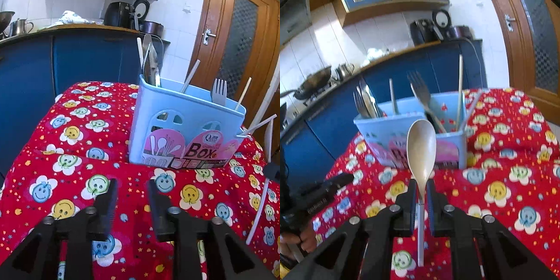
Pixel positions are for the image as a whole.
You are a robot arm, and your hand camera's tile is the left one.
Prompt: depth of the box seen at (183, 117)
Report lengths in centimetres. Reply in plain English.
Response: The box seen at (183, 117) has a depth from the camera of 15.5 cm.

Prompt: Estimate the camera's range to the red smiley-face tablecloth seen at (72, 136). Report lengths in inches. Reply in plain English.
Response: From where the picture was taken, the red smiley-face tablecloth seen at (72, 136) is about 8.6 in away.

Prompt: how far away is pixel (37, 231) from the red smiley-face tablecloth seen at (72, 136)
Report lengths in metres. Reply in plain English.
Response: The 3D distance between the red smiley-face tablecloth seen at (72, 136) and pixel (37, 231) comes to 0.190 m.

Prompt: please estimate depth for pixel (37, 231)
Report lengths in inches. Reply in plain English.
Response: Pixel (37, 231) lies at roughly 1.9 in from the camera.

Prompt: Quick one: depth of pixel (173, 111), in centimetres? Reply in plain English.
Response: Pixel (173, 111) is at a depth of 15.2 cm.

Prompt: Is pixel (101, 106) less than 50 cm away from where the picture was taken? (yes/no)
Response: Yes.

